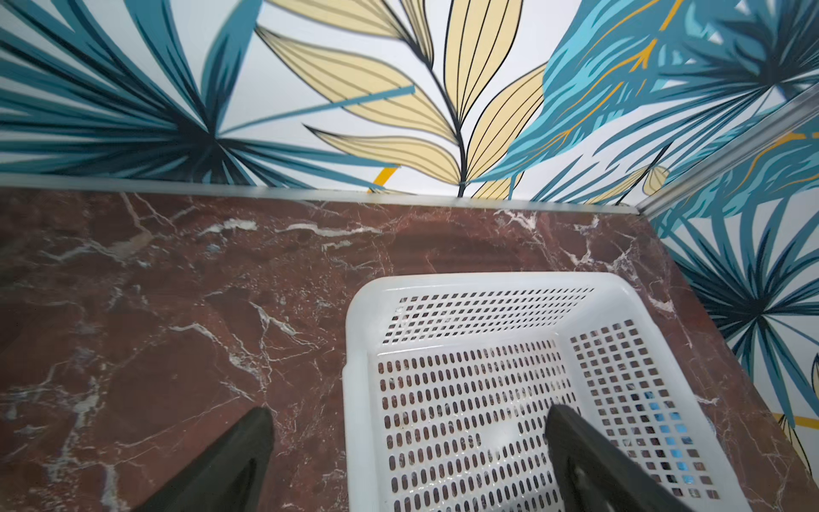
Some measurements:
Measured along the approach axis, the fingertips are short of the white basket located at (470, 349) by 200 millimetres.
Laterally, the white basket located at (470, 349) lies away from the gripper tips by 75 millimetres right.
